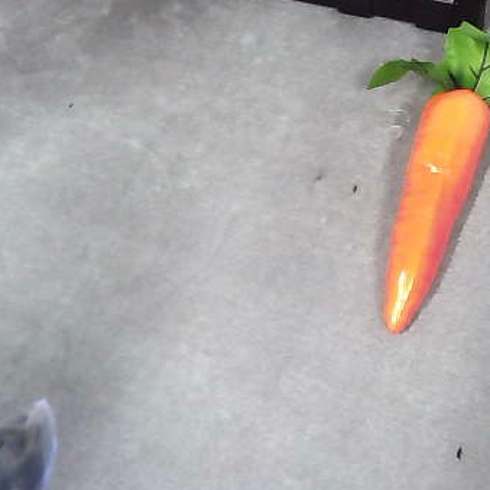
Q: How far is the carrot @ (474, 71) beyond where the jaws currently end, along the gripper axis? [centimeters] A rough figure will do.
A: 28 cm.
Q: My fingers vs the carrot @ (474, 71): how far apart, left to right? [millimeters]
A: Right: 112 mm.
